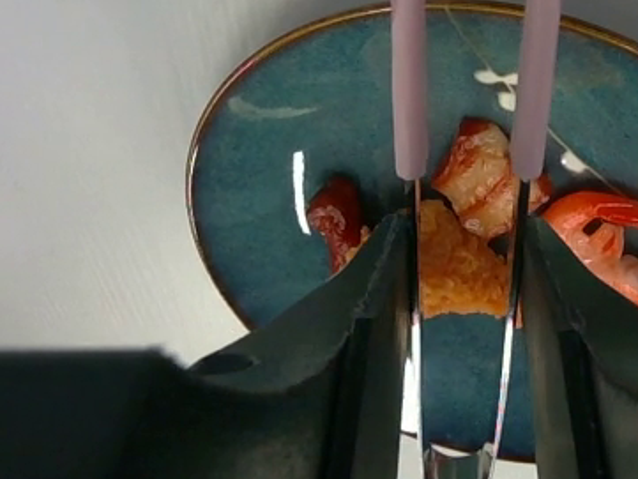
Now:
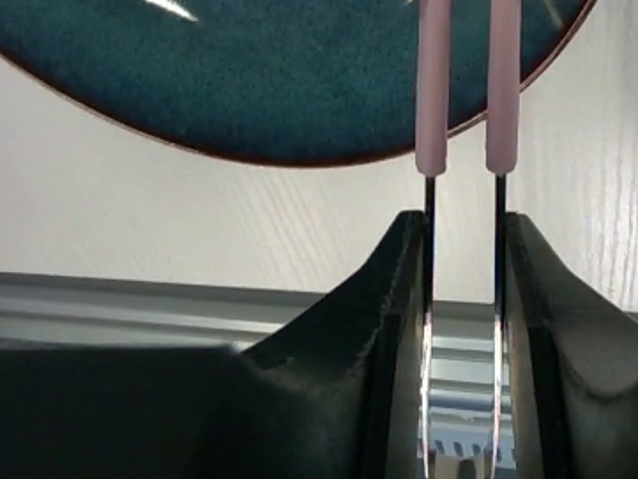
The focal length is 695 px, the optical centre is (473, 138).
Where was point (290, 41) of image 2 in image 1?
[487, 372]
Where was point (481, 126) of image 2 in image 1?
hidden
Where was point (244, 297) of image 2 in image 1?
out of view
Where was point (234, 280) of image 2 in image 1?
hidden
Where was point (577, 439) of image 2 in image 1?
on the gripper
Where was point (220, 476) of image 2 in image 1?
on the gripper
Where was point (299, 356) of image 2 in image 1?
on the gripper
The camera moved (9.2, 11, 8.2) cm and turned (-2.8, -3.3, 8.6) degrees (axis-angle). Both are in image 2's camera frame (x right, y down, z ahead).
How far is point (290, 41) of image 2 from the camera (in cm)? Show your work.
Match in image 1: (487, 372)
Lens distortion: small
Corrected for the turn = (487, 372) rotated by (2.8, 3.3, -8.6) degrees = (558, 328)
Parallax in y = 328 − 41 = 287 px
Pixels from centre = 328 − 138 = 190 px
Depth = (focal length × move down − pixels from centre × move ahead) / parallax = (695 × 11 − 190 × 8.2) / 287 = (7645 − 1558) / 287 = 6087 / 287 = 21.2 cm
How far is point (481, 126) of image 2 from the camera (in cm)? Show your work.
Match in image 1: hidden, so can't triangulate
Depth ≈ 23.9 cm
